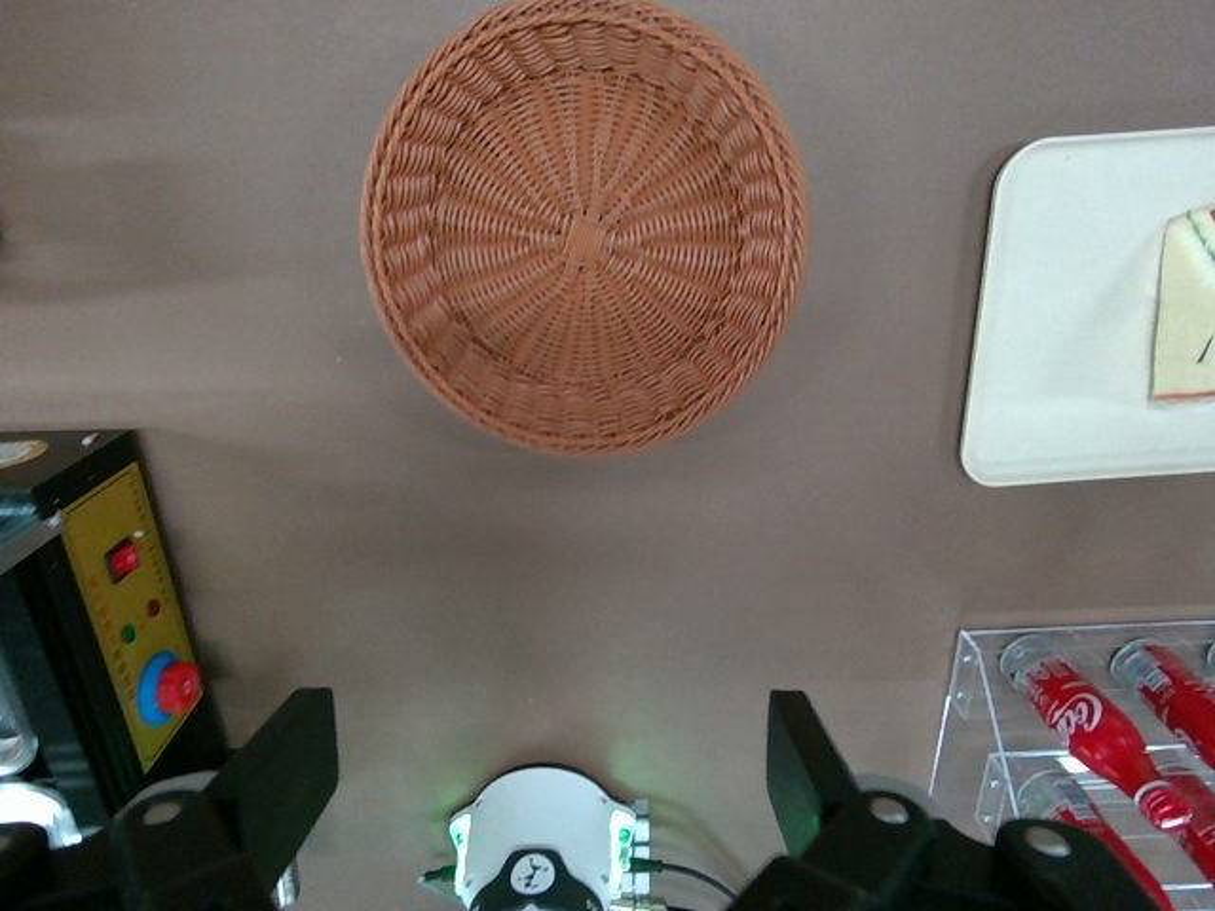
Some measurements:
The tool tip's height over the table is 42.7 cm.
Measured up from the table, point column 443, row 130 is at 2.8 cm.
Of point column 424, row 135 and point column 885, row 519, point column 424, row 135 is higher.
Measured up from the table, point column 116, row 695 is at 11.4 cm.
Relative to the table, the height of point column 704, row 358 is 2.8 cm.
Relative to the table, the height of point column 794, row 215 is 6.1 cm.
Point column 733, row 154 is 2.8 cm above the table.
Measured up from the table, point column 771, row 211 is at 4.9 cm.
